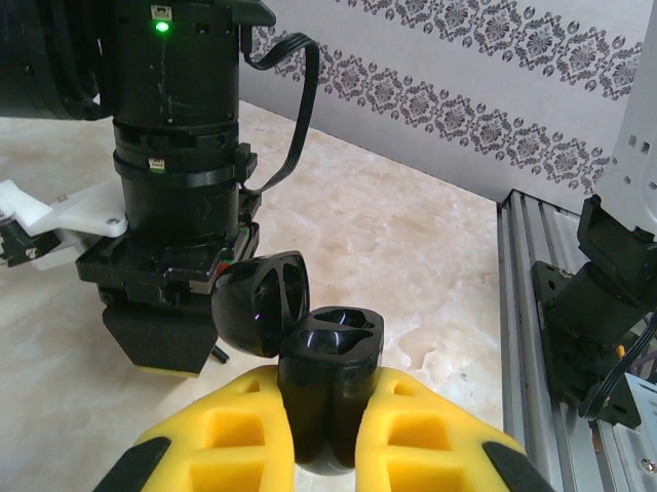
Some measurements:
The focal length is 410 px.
Input: How far back from the lens is the surface at (x=478, y=204)? Measure in m. Round it.
Output: 0.58 m
Input: Which is more close to camera, the surface at (x=335, y=440) or the surface at (x=587, y=180)?
Output: the surface at (x=335, y=440)
Input: Report the depth value at the surface at (x=192, y=445). Measure in m. Round it.
Output: 0.06 m
Input: From where this photo was taken, how far away is the surface at (x=519, y=80)? Measure in m. Round it.
Output: 0.57 m
Input: Find the distance between the surface at (x=211, y=429) and the camera. Measure in m. Round it.
Output: 0.07 m
